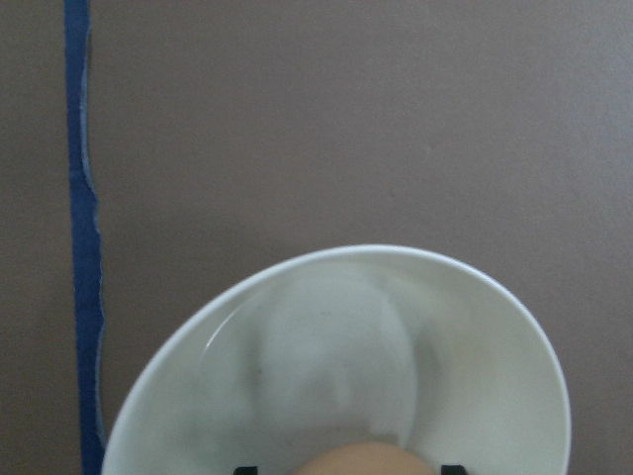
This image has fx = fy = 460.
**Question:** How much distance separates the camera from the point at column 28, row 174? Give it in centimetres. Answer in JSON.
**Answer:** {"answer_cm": 16.8}

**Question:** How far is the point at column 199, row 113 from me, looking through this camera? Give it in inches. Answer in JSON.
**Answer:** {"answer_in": 7.2}

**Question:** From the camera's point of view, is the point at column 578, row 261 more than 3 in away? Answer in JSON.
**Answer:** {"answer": true}

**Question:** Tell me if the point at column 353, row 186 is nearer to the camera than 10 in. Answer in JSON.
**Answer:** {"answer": true}

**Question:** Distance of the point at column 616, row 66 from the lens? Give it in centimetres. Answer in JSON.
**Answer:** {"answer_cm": 22.2}

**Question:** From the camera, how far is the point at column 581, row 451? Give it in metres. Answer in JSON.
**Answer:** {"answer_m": 0.186}

